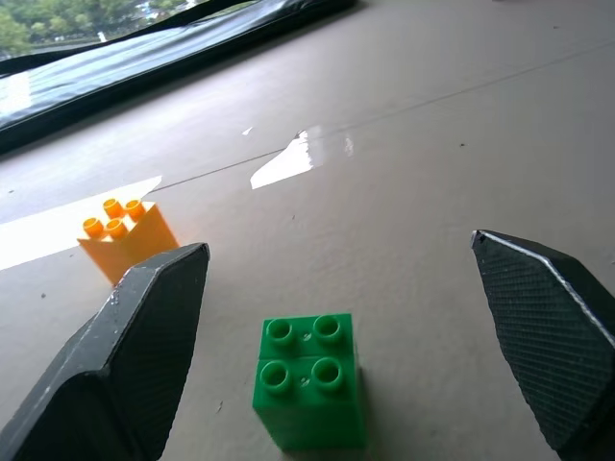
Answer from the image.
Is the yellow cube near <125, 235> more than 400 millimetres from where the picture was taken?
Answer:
no
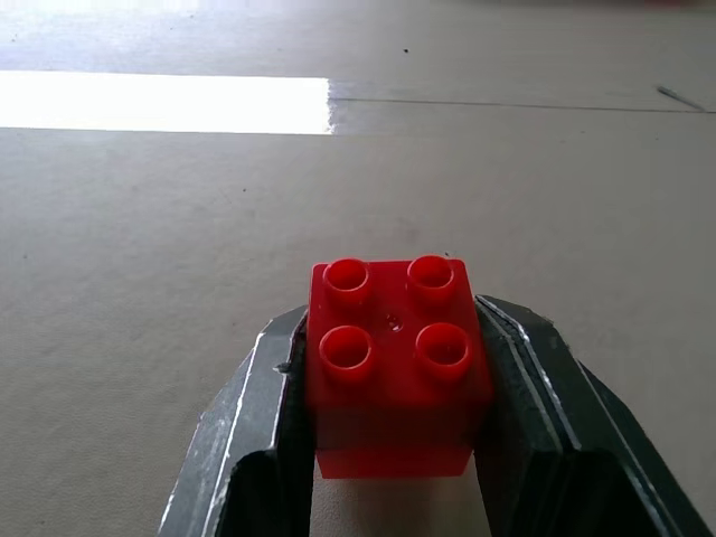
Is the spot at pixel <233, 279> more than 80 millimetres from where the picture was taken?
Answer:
yes
